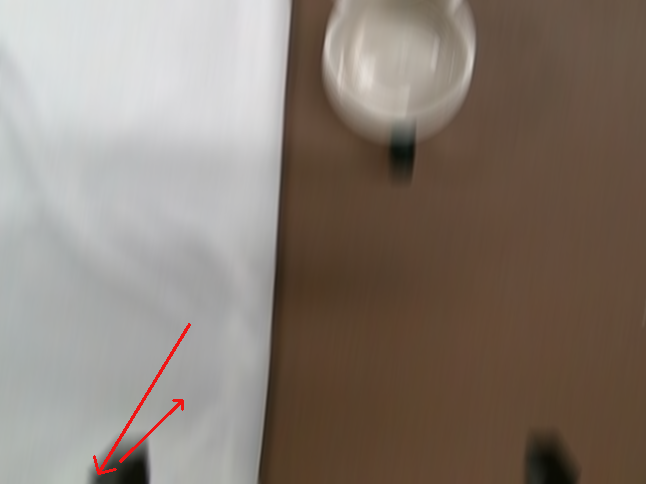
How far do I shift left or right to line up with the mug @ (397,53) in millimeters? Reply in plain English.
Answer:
About 27 millimeters right, I think.
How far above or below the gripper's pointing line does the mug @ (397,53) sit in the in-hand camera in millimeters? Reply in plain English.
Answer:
Go 147 millimeters up.
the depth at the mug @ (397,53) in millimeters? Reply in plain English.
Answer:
480 millimeters or so.
